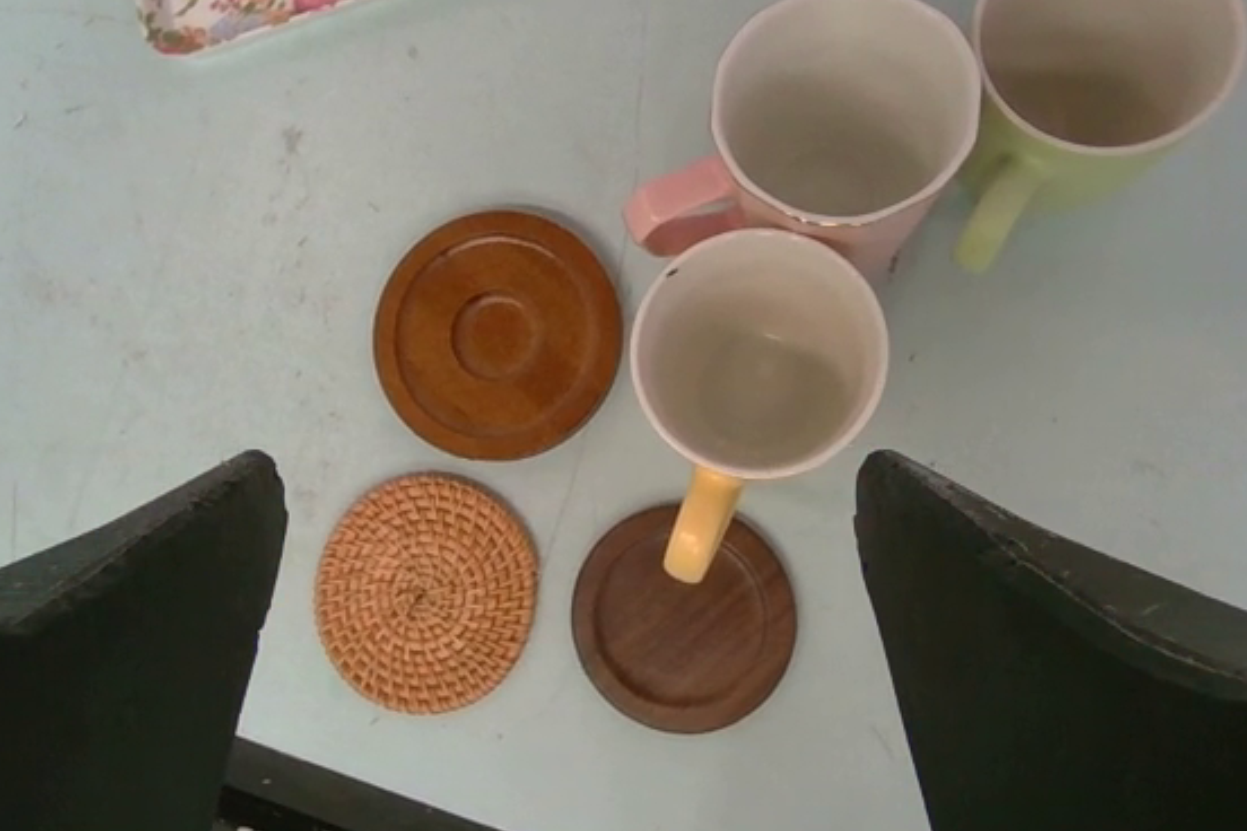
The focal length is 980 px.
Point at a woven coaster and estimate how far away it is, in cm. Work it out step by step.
Pixel: (423, 581)
Edge pixels: (401, 711), (448, 476)
Size in the image = sqrt((448 - 401)^2 + (711 - 476)^2) = 240 px
Real size ≈ 10.0 cm
Distance = focal length * real size / size in the image = 980 * 10.0 / 240 = 40.8 cm
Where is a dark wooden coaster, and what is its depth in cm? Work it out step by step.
Pixel: (683, 646)
Edge pixels: (575, 597), (794, 644)
Size in the image = sqrt((794 - 575)^2 + (644 - 597)^2) = 224 px
Real size ≈ 8.8 cm
Distance = focal length * real size / size in the image = 980 * 8.8 / 224 = 38.5 cm
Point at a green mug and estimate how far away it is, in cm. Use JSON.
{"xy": [1108, 16], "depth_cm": 33.5}
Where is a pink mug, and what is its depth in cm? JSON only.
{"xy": [850, 71], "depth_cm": 33.4}
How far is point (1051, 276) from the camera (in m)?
0.392
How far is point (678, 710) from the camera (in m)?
0.383
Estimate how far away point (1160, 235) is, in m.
0.388
